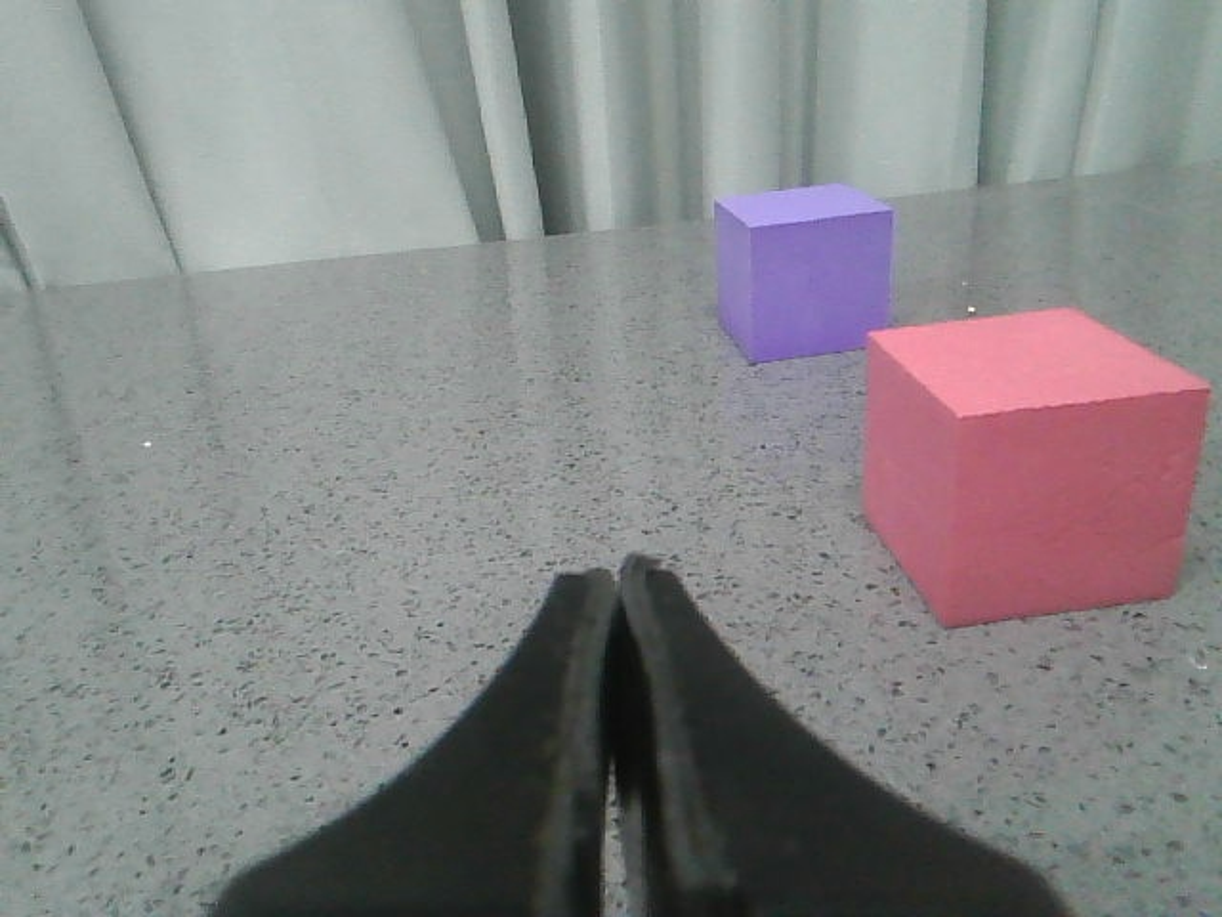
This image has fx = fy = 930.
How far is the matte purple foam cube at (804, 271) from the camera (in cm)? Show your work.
True span ~ 7.8 cm
Edge pixels: (718, 281), (890, 262)
Span in the image = sqrt((890 - 718)**2 + (281 - 262)**2) = 173 px
Distance from the camera = focal length * true span / span in the image = 930 * 7.8 / 173 = 41.9 cm
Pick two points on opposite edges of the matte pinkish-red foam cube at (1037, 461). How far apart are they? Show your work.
True span ~ 8.0 cm
Edge pixels: (1020, 315), (1056, 611)
Span in the image = sqrt((1056 - 1020)**2 + (611 - 315)**2) = 298 px
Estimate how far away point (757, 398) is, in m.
0.37
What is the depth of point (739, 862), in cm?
6.0
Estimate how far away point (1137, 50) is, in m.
0.64
